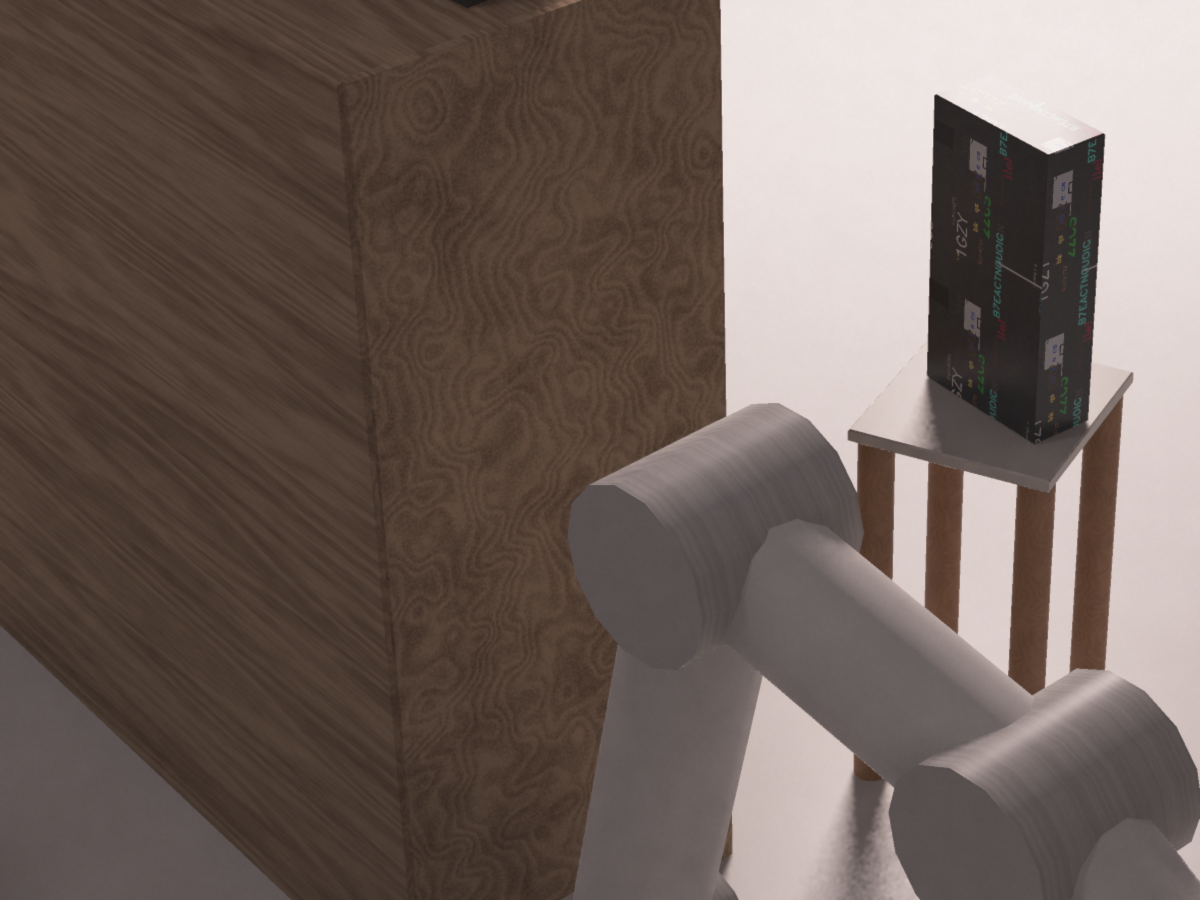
Query: Tell me how far into the scene the box @ (x=1013, y=256) sits, measured from the camera. Answer in meters.
Result: 1.65 metres
Query: point (x=740, y=691) vs point (x=1167, y=168), which is further away
Result: point (x=1167, y=168)
Query: I'm checking: point (x=507, y=815) further than 4 metres from the camera? True or false?
Result: false
Query: the camera and point (x=793, y=121) more than 1 metre apart? True or false?
Result: true
Query: Work out how far point (x=507, y=815) is from the box @ (x=1013, y=256). Answer in meters.
Result: 0.40 metres
Query: How far apart are point (x=277, y=486) and point (x=972, y=38) in real space, point to point, in meters?
Result: 1.24 metres
Query: Point (x=972, y=38) is further than point (x=212, y=673) by how much, in meters?
Result: 0.93 metres
Query: At what distance from the camera does point (x=277, y=486) appear, in meters?
Result: 1.58 metres
